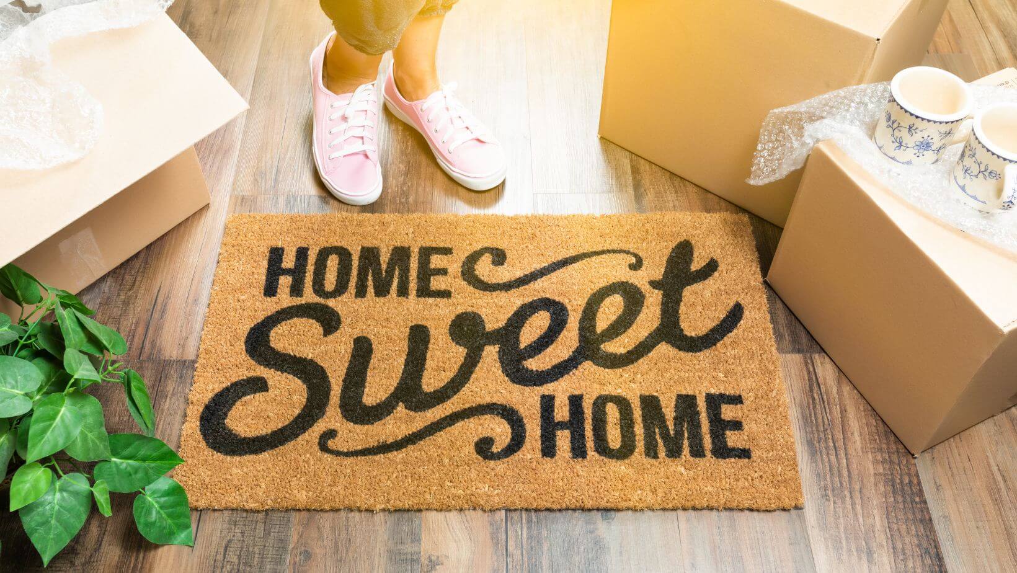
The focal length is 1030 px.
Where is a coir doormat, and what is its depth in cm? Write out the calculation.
Pixel: (486, 366)
Edge pixels: (201, 366), (776, 366)
Size in the image = 776 - 201 = 575 px
Physical size ~ 68.2 cm
Depth = focal length * physical size / size in the image = 1030 * 68.2 / 575 = 122.2 cm
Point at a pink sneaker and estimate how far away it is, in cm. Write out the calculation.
Pixel: (346, 136)
Edge pixels: (325, 39), (360, 204)
Size in the image = sqrt((360 - 325)**2 + (204 - 39)**2) = 169 px
Physical size ~ 22.9 cm
Depth = focal length * physical size / size in the image = 1030 * 22.9 / 169 = 139.6 cm
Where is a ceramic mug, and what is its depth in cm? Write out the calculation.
Pixel: (923, 115)
Edge pixels: (890, 158), (953, 74)
Size in the image = sqrt((953 - 890)**2 + (158 - 74)**2) = 105 px
Physical size ~ 11.1 cm
Depth = focal length * physical size / size in the image = 1030 * 11.1 / 105 = 108.9 cm
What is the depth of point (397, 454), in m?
1.167
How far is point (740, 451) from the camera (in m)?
1.170
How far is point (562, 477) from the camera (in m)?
1.149
